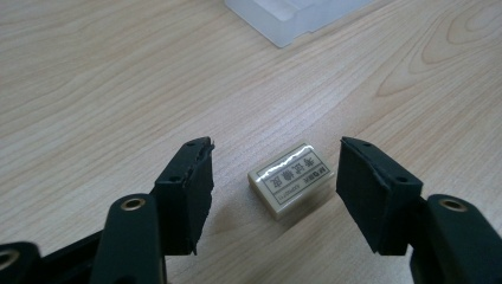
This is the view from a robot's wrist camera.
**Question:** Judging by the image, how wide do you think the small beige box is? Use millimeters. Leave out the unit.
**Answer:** 22

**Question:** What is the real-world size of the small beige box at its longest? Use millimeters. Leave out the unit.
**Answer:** 33

